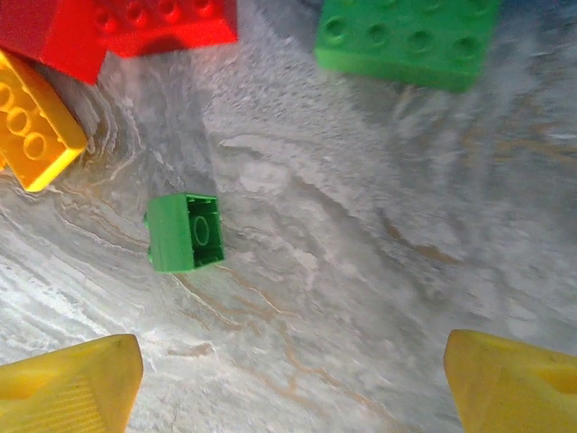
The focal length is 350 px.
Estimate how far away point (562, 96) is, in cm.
13.9
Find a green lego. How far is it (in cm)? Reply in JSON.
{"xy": [424, 42], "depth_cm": 13.1}
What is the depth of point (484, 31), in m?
0.13
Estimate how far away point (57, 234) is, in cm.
18.9
